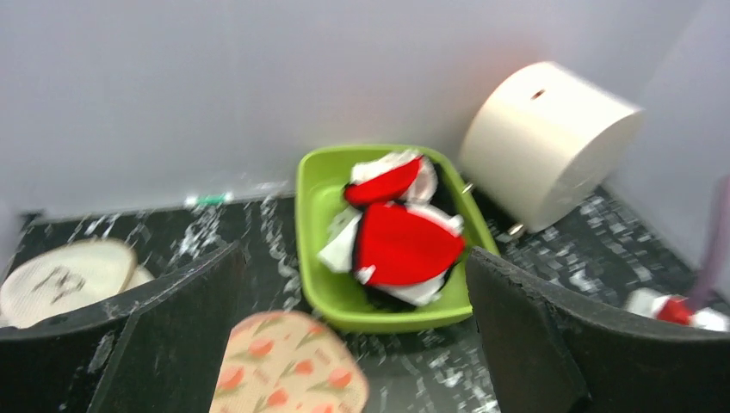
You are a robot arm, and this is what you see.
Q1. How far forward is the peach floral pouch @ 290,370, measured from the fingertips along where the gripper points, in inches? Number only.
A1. 2.1

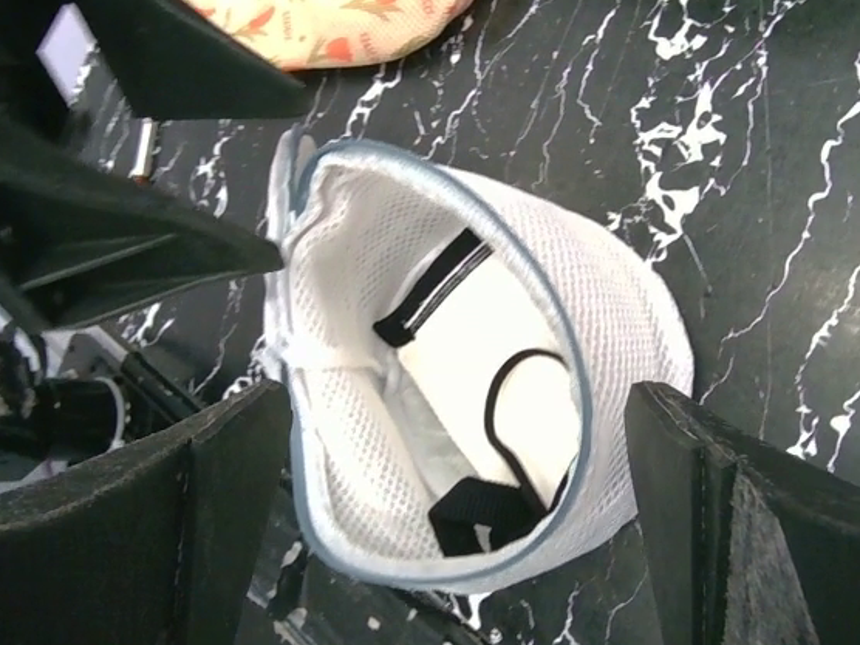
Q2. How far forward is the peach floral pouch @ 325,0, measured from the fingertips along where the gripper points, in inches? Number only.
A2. 13.8

